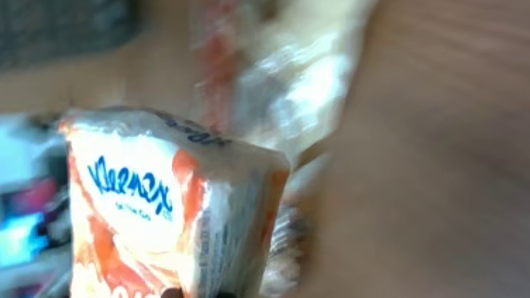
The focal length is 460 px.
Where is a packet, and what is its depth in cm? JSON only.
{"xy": [176, 188], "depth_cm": 9.0}
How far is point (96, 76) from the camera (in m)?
0.969
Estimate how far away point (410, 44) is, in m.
0.182
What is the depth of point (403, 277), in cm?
20.3
